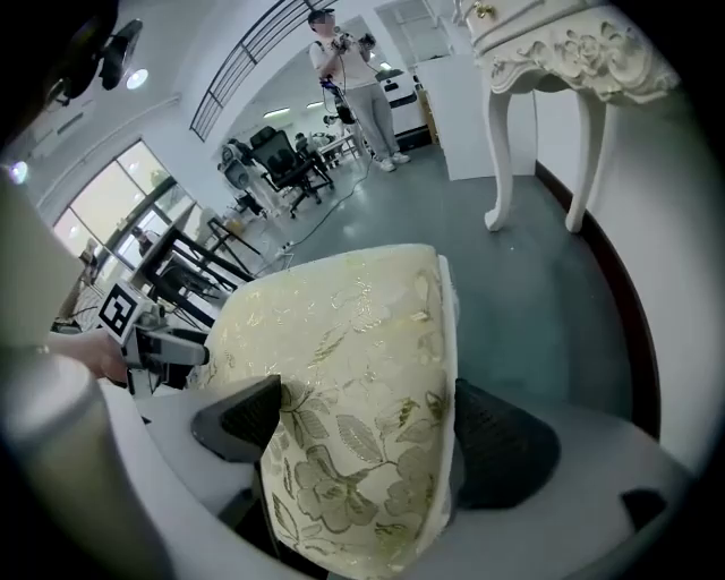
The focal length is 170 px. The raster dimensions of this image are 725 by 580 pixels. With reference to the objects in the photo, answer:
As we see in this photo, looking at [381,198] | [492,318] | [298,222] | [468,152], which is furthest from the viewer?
[298,222]

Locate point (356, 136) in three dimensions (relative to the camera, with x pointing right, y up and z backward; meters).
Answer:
(-0.142, 3.247, -2.787)

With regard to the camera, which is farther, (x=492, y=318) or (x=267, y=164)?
(x=267, y=164)

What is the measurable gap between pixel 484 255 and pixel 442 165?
1149mm

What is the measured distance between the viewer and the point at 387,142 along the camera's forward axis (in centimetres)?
143.2

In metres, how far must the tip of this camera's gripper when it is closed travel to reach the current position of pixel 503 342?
0.489

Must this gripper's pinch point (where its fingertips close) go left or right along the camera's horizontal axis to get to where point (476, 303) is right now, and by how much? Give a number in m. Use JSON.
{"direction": "right", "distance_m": 0.367}

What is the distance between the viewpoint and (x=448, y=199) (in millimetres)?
869

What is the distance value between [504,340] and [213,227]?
211.1cm

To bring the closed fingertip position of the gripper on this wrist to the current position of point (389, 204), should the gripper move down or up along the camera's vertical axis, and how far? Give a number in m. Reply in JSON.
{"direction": "up", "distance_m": 0.683}

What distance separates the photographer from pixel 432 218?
32.71 inches

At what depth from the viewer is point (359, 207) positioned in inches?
50.16

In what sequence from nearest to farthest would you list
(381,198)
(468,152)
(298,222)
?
(468,152)
(381,198)
(298,222)

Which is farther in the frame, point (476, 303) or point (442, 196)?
point (442, 196)

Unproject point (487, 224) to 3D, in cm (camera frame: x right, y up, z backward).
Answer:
(53.3, 29.8, -61.1)

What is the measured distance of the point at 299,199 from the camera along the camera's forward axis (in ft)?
6.282

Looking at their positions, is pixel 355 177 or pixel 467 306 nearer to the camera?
pixel 467 306

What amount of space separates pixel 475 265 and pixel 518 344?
318mm

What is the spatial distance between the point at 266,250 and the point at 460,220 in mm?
1766

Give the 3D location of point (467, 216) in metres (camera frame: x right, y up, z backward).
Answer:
(0.511, 0.381, -0.725)

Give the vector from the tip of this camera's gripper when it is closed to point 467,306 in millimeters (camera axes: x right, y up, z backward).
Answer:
(340, 15, -393)

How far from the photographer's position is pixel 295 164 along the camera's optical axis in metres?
1.811

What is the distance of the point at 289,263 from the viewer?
1.224 metres

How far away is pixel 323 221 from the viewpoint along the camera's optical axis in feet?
4.660

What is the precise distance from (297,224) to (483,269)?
1747 mm

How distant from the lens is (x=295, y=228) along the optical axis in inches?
65.42

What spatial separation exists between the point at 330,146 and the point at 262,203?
1926mm
